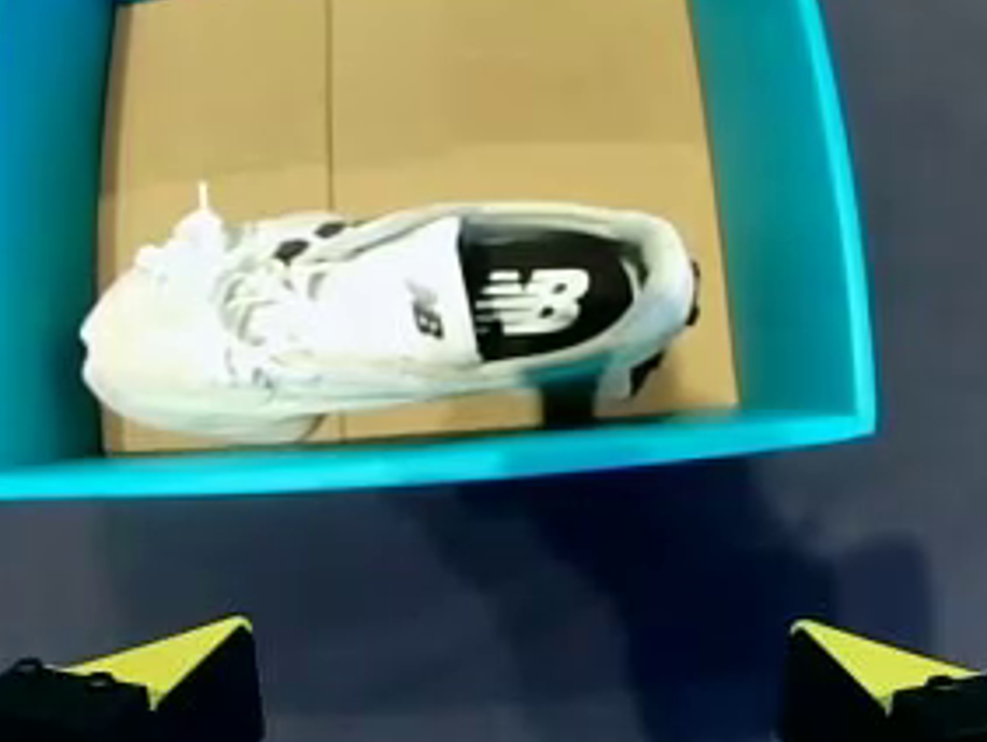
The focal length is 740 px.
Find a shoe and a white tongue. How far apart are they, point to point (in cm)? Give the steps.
Shoe: at (253, 330), depth ≈ 28.7 cm
White tongue: at (393, 302), depth ≈ 27.2 cm
Difference across the image ≈ 6.2 cm
Depth difference = 28.7 - 27.2 = 1.5 cm
Total distance = sqrt(difference across the image^2 + depth difference^2) = sqrt(6.2^2 + 1.5^2) = 6.4 cm
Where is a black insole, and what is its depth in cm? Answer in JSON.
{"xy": [551, 292], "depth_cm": 33.4}
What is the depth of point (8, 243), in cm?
28.3
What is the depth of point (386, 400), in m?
0.299
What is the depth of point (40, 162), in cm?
30.8
